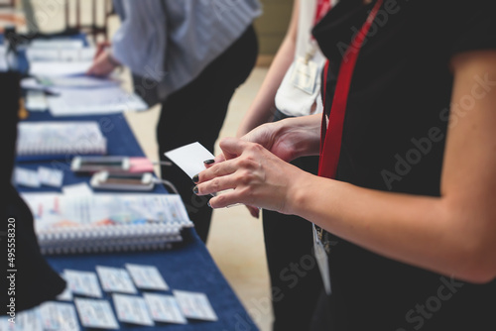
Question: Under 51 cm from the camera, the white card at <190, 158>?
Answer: no

